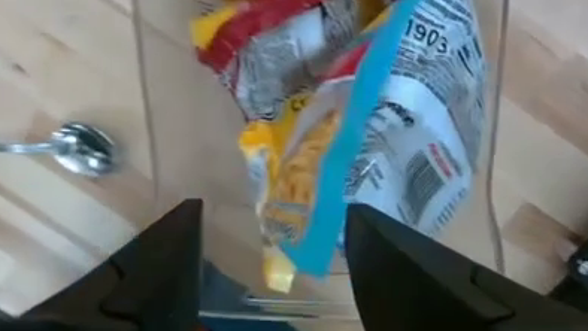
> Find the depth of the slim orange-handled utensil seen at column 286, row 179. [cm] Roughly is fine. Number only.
Not in the image.
> If you stretched a string from the spot at pixel column 512, row 178 straight to the spot at pixel column 161, row 115, how long would it be? [cm] Roughly is fine. Number only.
24
> 20 cm — is the spot at pixel column 229, row 297 closer than that to the camera?
No.
> Give a pixel on a blue-and-white packet, and its distance along the optical axis in cm.
column 420, row 114, 16 cm
> From where the camera stands, is the yellow snack packet seen at column 285, row 191 or the spot at pixel column 6, row 48 closer?
yellow snack packet seen at column 285, row 191
